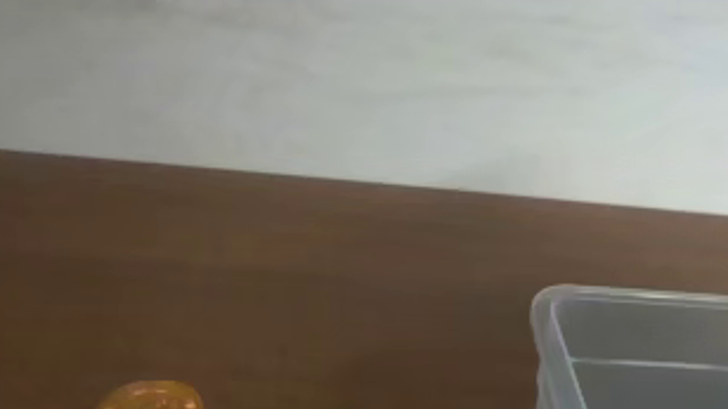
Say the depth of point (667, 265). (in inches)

21.5 in

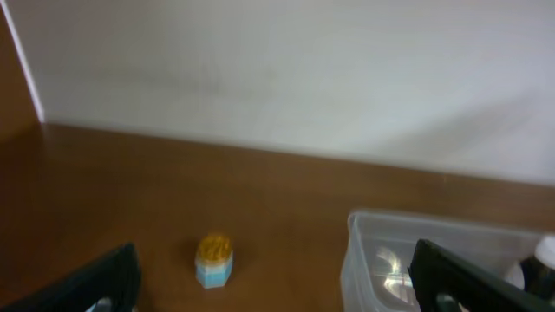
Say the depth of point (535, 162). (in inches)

25.8 in

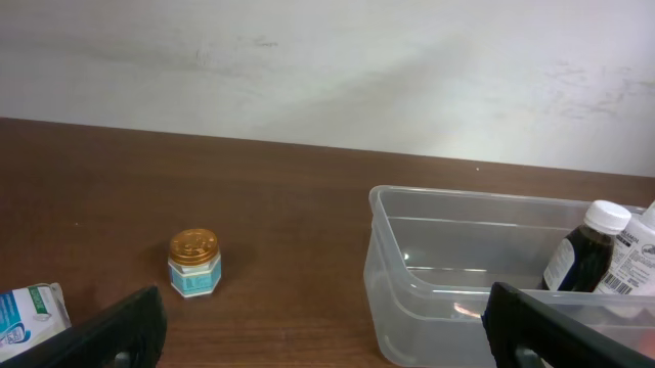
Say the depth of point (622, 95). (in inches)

25.5 in

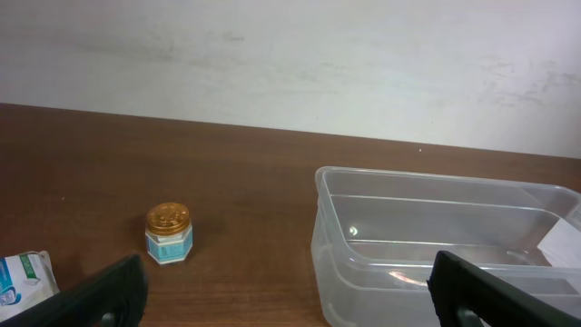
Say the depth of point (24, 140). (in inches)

17.9 in

